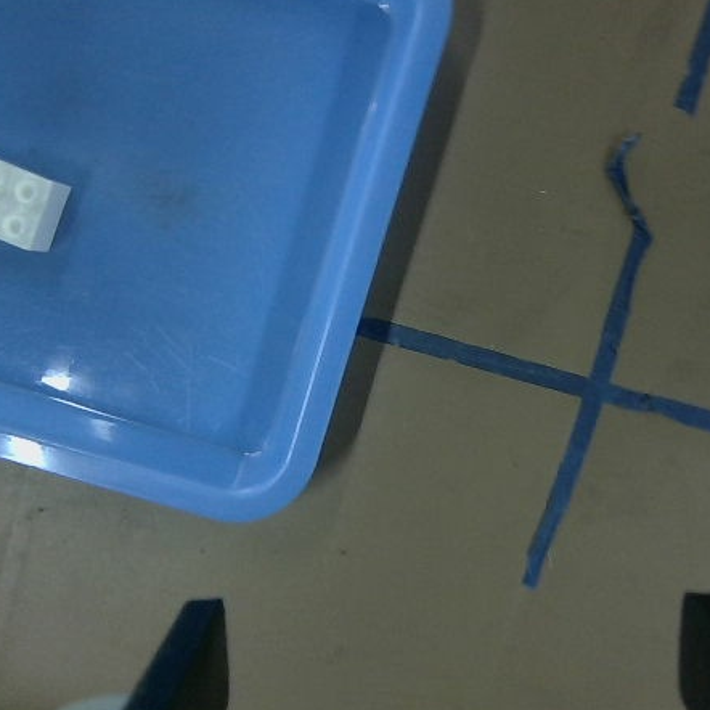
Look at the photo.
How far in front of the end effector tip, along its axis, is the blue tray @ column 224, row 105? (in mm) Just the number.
193
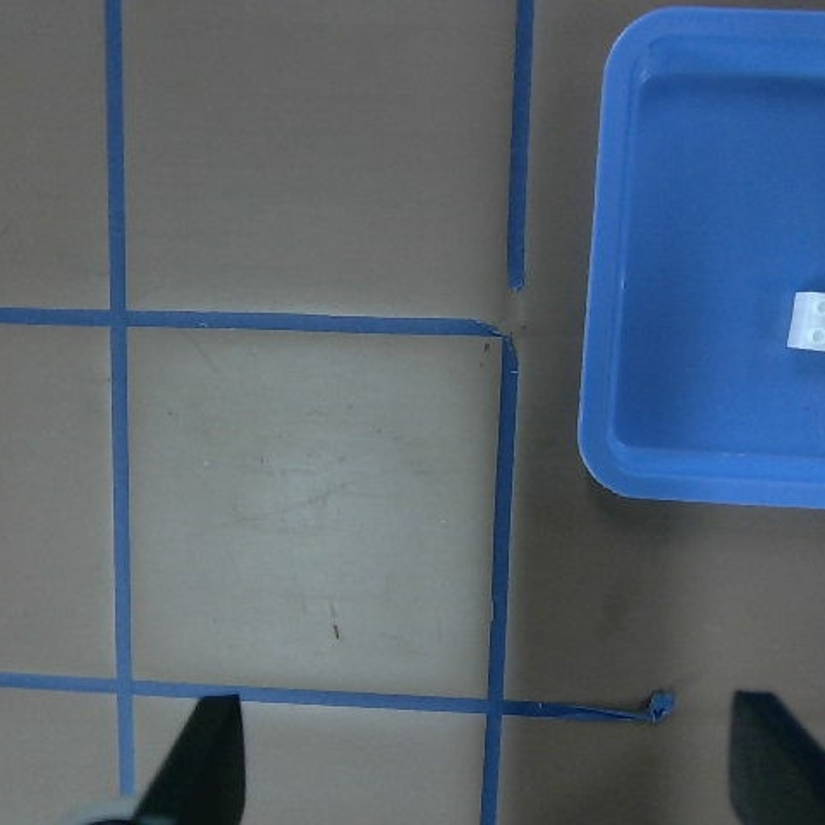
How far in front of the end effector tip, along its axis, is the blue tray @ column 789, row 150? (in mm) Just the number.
314
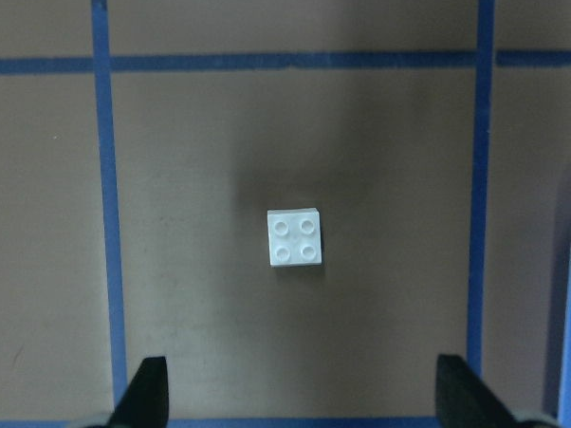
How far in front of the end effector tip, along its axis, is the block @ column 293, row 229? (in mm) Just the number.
104
